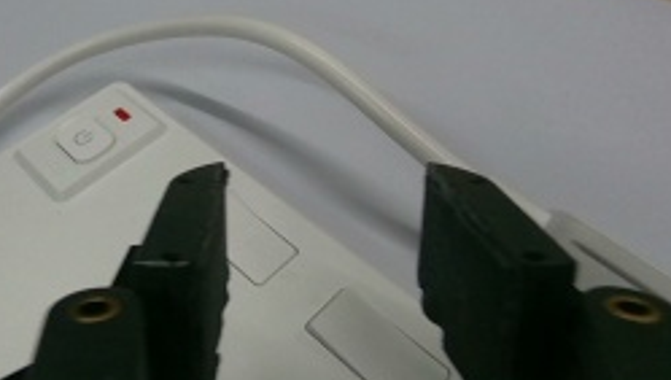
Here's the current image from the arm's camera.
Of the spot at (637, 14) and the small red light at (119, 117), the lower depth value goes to the small red light at (119, 117).
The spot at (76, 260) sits 14 centimetres from the camera.
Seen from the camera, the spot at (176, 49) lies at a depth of 23 centimetres.
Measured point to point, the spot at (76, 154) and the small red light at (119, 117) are 2 centimetres apart.
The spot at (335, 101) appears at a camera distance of 21 centimetres.
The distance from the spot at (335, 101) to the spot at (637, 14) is 13 centimetres.
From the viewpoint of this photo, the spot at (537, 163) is 19 centimetres away.
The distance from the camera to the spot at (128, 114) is 17 centimetres.
